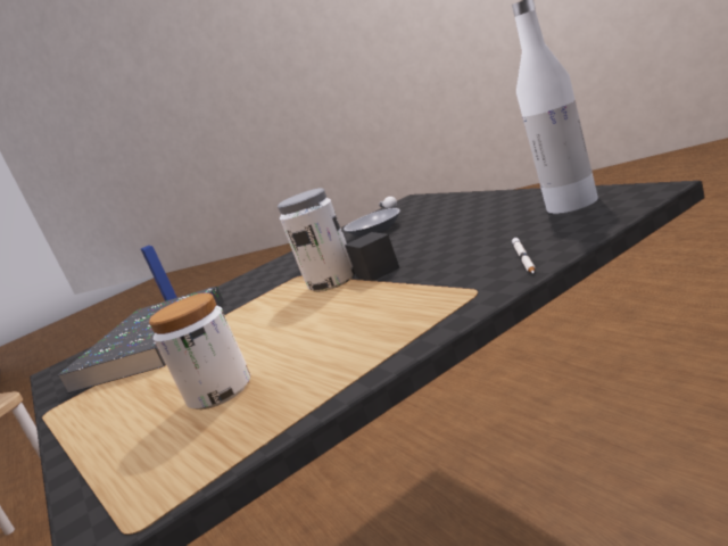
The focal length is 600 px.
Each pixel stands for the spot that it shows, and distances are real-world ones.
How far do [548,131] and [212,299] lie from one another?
0.52 m

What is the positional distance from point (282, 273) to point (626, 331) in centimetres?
111.2

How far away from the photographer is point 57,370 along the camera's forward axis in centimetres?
102.7

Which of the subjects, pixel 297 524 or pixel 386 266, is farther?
pixel 297 524

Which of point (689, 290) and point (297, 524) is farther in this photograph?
point (689, 290)

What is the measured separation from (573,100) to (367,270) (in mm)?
380

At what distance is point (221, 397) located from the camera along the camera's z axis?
25.74 inches

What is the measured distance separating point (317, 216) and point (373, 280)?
0.408 ft

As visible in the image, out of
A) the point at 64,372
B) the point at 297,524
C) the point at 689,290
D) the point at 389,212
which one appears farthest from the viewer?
the point at 689,290

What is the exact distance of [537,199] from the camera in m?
1.00

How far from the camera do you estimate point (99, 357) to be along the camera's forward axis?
2.908 feet

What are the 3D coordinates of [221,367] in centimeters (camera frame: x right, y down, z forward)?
(-15.4, 10.2, 65.1)

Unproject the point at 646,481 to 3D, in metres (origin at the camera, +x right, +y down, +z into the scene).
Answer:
(0.560, 0.414, 1.185)

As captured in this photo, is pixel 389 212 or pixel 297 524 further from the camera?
pixel 297 524

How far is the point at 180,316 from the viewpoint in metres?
0.63

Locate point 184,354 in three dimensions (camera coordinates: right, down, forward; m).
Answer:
(-0.188, 0.085, 0.636)

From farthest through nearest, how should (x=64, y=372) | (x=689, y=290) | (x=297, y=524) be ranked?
(x=689, y=290) > (x=297, y=524) > (x=64, y=372)

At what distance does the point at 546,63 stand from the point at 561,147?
11.8 centimetres

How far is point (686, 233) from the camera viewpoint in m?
2.23

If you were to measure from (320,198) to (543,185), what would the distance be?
0.34 meters

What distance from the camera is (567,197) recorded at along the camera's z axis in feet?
2.88

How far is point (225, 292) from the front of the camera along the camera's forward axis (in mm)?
1132

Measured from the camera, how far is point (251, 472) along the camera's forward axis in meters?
0.52
